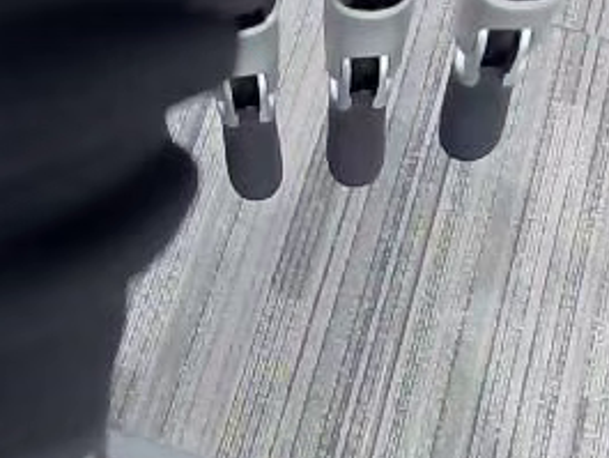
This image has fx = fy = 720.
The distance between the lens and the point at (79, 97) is 7cm.
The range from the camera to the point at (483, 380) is 58cm.
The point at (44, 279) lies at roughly 7cm from the camera.
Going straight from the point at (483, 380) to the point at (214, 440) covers 22cm.
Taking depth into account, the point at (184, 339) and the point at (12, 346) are 49cm apart.
